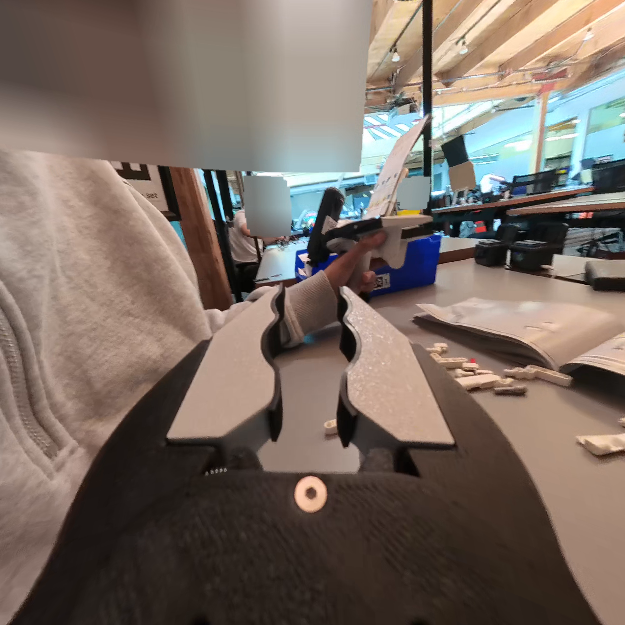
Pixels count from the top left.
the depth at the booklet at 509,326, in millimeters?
About 307 mm
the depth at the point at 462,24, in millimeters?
About 3728 mm
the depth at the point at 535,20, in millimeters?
About 3978 mm
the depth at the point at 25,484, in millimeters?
About 128 mm
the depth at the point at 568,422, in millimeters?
About 201 mm
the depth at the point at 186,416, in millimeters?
About 68 mm
